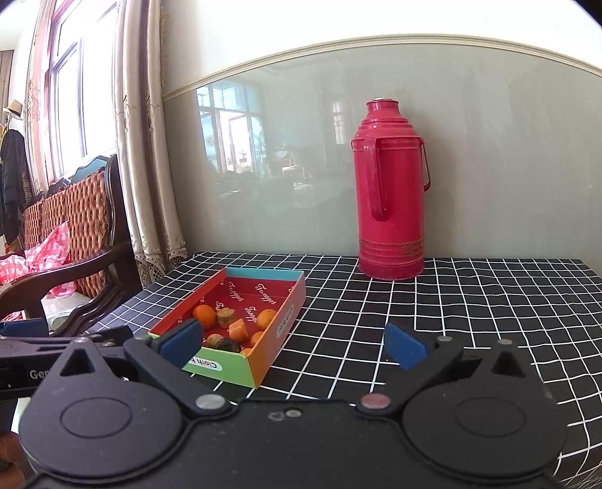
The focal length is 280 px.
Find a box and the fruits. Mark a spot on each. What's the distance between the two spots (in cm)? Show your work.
Box: pixel (241, 367), depth ≈ 29.7 cm
Fruits: pixel (205, 315), depth ≈ 42.2 cm
Offset in the image plane ≈ 8.6 cm
Depth offset = 42.2 - 29.7 = 12.5 cm
Distance = sqrt(offset in the image plane^2 + depth offset^2) = sqrt(8.6^2 + 12.5^2) = 15.2 cm
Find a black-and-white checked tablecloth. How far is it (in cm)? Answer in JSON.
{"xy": [433, 301], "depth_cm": 43.7}
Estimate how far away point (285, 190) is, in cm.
71.5
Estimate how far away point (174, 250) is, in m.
0.819
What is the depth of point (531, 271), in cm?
45.2
